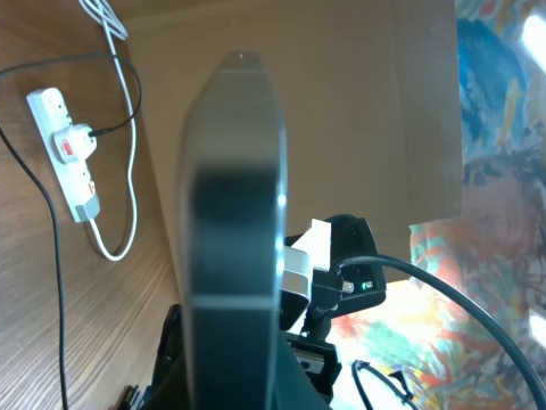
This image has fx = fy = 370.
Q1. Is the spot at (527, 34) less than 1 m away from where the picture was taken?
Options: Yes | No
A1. No

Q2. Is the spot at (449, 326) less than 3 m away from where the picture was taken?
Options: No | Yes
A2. Yes

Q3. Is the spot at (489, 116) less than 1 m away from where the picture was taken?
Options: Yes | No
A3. No

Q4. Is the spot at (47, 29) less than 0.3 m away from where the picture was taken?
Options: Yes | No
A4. No

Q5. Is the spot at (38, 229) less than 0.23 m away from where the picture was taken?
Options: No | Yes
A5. No

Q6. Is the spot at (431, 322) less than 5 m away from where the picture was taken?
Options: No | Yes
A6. Yes

